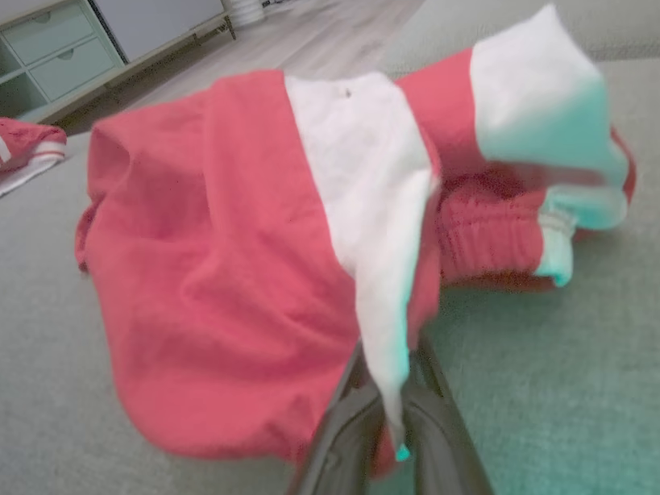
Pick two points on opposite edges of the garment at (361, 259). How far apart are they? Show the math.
True size ≈ 15.7 cm
Edges: (103, 316), (626, 202)
Size in the image = √((626 - 103)² + (316 - 202)²) = 535 px
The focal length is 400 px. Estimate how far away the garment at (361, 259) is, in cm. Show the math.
Distance = focal length × true size / size in the image = 400 × 15.7 / 535 = 11.7 cm
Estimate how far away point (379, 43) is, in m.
1.78
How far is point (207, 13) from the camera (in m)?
2.35
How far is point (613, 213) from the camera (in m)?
0.12
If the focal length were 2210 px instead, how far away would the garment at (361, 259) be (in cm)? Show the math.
Distance = focal length × true size / size in the image = 2210 × 15.7 / 535 = 64.9 cm
